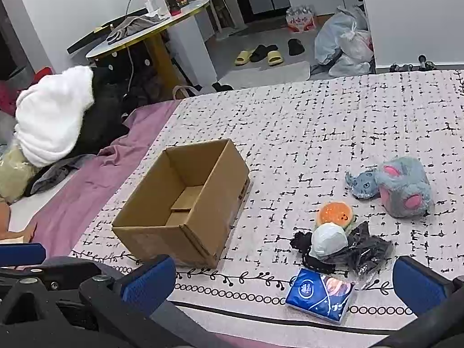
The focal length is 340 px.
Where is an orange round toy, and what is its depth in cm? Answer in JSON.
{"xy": [334, 214], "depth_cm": 47.6}
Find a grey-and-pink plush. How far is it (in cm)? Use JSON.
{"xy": [404, 186], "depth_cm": 44.5}
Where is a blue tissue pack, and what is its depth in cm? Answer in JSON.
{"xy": [321, 293], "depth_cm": 39.4}
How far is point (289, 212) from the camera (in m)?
0.537
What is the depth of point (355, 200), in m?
0.534
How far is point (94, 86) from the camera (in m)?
0.930
